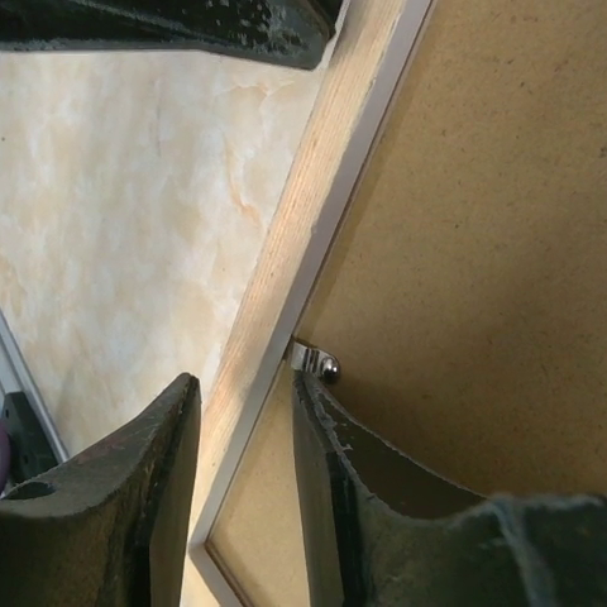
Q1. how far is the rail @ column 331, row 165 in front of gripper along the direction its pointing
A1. About 2.9 cm

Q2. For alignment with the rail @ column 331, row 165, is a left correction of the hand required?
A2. No

